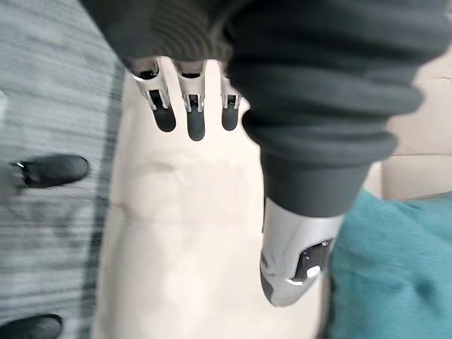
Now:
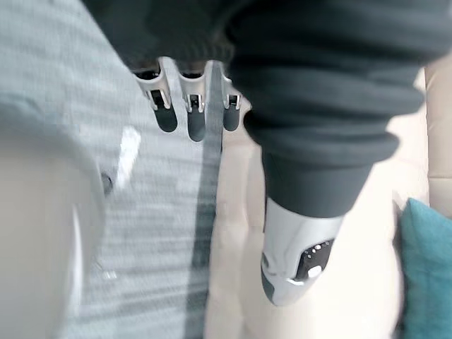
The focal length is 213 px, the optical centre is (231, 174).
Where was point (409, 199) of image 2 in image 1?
hidden
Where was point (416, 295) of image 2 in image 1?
[339, 301]
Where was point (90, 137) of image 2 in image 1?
out of view
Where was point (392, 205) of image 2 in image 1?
hidden
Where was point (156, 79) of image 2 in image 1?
on the gripper
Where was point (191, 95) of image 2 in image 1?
on the gripper
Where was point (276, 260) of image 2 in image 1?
on the gripper
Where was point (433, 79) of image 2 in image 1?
hidden
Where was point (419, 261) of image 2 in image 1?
[343, 256]
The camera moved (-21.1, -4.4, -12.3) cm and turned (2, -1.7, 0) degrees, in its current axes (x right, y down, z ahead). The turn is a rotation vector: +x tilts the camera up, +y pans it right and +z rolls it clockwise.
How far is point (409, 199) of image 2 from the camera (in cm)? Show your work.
In image 1: hidden, so can't triangulate
Depth by eye ≈ 47.3 cm
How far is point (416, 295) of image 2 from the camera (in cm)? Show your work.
In image 1: (339, 301)
Lens distortion: small
Corrected for the turn = (339, 301) rotated by (-2, 1.7, 0) degrees = (350, 313)
Parallax in x = 350 − 416 = -66 px
Pixels from centre = 350 − 231 = 119 px
Depth = (focal length × move right − pixels from centre × move ahead) / parallax = (213 × (-21.1) − 119 × (-12.3)) / (-66) = (-4494.3 − (-1463.7)) / (-66) = -3030.6 / (-66) = 45.9 cm
